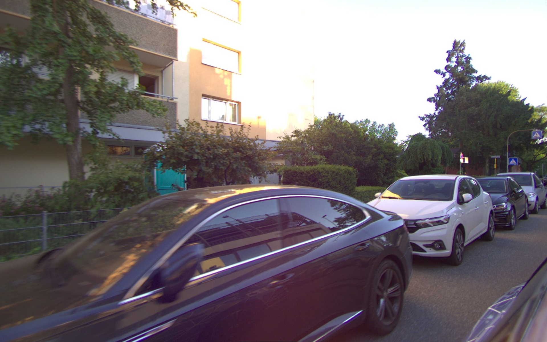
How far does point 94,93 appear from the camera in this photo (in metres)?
5.75

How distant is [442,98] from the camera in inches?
1559

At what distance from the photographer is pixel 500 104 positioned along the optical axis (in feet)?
114

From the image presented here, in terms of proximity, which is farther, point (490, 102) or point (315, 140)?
point (490, 102)

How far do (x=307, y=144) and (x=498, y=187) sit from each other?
6790mm

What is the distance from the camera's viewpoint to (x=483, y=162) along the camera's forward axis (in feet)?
124

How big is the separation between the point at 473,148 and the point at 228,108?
116ft

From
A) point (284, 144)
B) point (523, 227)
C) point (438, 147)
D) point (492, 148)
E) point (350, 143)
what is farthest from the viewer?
point (492, 148)

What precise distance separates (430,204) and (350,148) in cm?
921

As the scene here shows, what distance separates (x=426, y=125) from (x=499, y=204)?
39.3 m

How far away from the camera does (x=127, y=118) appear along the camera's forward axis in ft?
31.8

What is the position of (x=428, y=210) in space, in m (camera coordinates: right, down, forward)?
(2.66, 0.69, 4.75)

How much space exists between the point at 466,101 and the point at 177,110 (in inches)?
1540

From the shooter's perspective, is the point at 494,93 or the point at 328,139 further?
the point at 494,93

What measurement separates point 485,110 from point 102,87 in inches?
1633

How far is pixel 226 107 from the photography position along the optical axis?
51.1 ft

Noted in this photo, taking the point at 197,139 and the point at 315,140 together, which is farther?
the point at 315,140

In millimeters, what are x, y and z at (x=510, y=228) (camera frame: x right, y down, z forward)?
(6506, 1582, 7662)

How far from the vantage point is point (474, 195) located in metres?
5.85

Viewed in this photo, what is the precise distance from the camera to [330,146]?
1277 cm

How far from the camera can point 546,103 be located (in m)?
52.9

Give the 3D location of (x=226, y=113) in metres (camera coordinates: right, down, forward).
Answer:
(-2.36, -2.89, 15.56)

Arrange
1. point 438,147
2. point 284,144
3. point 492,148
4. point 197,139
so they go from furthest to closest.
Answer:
1. point 492,148
2. point 438,147
3. point 284,144
4. point 197,139
